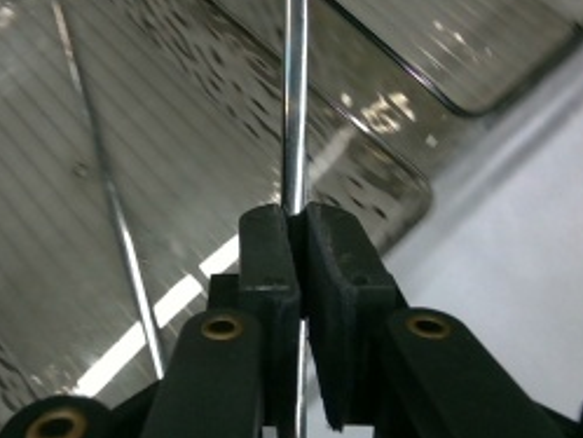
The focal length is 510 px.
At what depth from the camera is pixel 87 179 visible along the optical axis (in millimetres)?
239

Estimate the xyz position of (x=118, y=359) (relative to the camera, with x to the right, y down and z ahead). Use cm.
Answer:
(-7.4, 6.0, 21.2)

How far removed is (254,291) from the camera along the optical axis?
0.259 ft

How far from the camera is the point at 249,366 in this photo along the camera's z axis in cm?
6.3

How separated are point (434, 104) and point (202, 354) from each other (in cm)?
14.5

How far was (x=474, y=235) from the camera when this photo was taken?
0.810ft

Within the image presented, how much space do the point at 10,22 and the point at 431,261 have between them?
257mm

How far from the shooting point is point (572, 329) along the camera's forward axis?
23.5 centimetres

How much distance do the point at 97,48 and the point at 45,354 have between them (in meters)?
0.161

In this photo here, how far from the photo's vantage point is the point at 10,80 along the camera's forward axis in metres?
0.256

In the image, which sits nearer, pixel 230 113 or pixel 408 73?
pixel 408 73

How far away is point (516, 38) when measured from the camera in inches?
11.29

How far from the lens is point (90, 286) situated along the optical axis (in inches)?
8.72

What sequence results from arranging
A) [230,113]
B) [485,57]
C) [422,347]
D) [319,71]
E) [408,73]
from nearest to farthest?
[422,347] → [408,73] → [319,71] → [230,113] → [485,57]

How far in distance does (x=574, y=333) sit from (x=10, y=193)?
10.54 inches

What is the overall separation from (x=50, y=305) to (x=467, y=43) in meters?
0.252

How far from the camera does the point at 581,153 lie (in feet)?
0.873

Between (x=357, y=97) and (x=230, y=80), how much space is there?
2.23 inches

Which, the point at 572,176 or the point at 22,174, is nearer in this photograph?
the point at 22,174

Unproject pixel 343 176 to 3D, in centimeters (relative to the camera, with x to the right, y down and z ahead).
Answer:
(2.0, -1.7, 20.2)

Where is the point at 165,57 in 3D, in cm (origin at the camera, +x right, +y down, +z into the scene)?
(-6.8, -8.7, 26.6)

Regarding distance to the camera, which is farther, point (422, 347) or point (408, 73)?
point (408, 73)

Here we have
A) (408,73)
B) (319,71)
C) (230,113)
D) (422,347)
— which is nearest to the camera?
(422,347)
